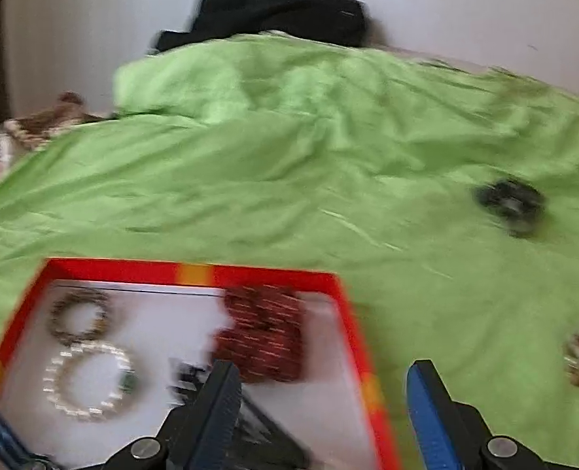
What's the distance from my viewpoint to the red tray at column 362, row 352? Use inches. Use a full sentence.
The red tray at column 362, row 352 lies at roughly 10.6 inches from the camera.
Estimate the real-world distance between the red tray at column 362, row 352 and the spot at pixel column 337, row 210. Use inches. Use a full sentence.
Between the red tray at column 362, row 352 and the spot at pixel column 337, row 210, the distance is 10.0 inches.
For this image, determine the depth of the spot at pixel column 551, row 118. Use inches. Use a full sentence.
The z-distance from the camera to the spot at pixel column 551, row 118 is 22.1 inches.
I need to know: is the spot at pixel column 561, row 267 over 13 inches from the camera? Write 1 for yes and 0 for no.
1
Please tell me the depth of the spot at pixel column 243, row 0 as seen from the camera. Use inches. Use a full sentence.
The spot at pixel column 243, row 0 lies at roughly 28.1 inches from the camera.
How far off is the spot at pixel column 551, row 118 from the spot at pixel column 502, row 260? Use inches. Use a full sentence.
distance from the spot at pixel column 502, row 260 to the spot at pixel column 551, row 118 is roughly 13.1 inches
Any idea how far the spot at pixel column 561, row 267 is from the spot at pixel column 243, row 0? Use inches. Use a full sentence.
The spot at pixel column 561, row 267 and the spot at pixel column 243, row 0 are 29.1 inches apart.
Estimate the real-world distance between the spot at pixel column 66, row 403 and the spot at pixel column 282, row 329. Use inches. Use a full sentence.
The direct distance between the spot at pixel column 66, row 403 and the spot at pixel column 282, row 329 works out to 6.4 inches.
